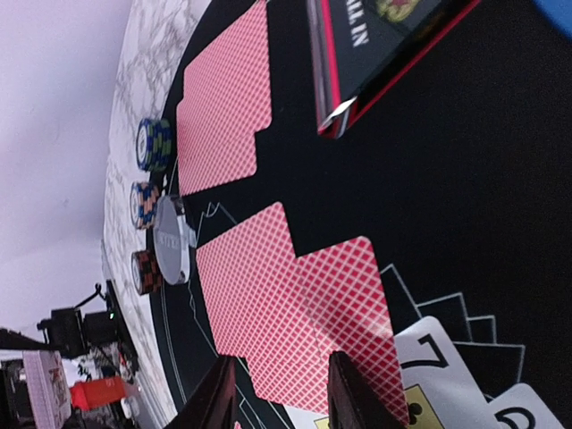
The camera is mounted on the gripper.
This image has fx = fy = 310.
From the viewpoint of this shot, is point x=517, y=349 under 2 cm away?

no

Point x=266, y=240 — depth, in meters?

Looks like 0.124 m.

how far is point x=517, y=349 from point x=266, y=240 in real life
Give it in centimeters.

Estimated: 9.6 cm.

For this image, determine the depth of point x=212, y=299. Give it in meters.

Around 0.167 m.

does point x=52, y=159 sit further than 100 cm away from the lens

no

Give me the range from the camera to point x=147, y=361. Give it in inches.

It's about 13.6 in away.

